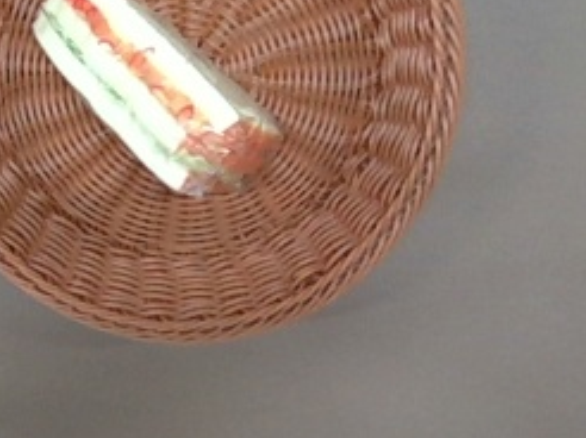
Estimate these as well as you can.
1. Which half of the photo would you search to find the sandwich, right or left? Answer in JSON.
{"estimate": "left"}
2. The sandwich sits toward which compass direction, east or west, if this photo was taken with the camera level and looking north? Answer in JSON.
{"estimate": "west"}
